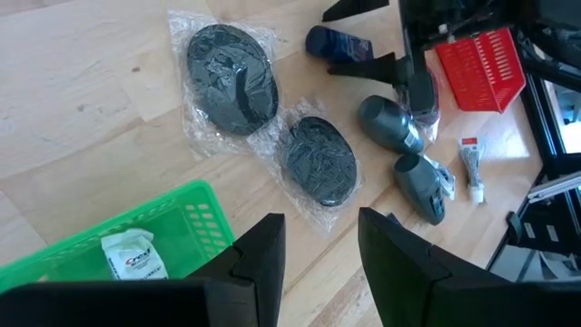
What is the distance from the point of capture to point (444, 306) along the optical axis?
0.181 ft

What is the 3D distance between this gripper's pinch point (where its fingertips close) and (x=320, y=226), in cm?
19.8

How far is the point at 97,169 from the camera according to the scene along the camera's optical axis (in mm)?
207

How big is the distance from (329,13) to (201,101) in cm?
17.4

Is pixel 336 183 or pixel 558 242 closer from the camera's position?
pixel 336 183

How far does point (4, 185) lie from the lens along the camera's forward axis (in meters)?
0.18

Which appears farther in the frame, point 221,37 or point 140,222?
point 221,37

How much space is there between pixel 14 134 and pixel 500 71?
610mm

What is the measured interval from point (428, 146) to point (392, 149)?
0.271 ft

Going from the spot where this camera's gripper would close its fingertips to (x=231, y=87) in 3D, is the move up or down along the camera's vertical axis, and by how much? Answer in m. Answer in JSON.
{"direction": "up", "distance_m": 0.087}

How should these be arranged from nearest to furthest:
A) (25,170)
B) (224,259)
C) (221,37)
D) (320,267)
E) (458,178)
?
(224,259) → (25,170) → (221,37) → (320,267) → (458,178)

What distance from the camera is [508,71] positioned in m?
0.47

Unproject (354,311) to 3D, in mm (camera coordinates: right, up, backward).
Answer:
(68, -158, -320)

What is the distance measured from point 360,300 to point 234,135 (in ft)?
0.75

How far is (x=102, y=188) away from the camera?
0.680ft

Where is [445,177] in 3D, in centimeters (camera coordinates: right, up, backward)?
(20.2, -1.4, -38.8)

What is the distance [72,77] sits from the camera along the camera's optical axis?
202mm

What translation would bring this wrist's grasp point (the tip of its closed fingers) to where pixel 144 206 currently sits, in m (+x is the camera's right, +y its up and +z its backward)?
(-0.095, -0.004, -0.059)

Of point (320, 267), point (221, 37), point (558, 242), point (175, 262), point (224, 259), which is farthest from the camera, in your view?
point (558, 242)

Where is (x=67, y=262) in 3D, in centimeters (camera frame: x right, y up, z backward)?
(-14.8, -6.3, -19.1)

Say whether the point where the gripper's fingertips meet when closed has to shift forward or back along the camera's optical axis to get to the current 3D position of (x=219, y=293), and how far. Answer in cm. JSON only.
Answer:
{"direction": "back", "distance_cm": 6.9}

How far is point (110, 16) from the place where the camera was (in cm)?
21.7

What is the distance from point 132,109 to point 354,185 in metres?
0.23

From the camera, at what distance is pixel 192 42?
0.24 m

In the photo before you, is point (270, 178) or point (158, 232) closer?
point (158, 232)

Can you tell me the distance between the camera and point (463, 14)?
0.807 ft

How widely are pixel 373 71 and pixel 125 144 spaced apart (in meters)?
0.23
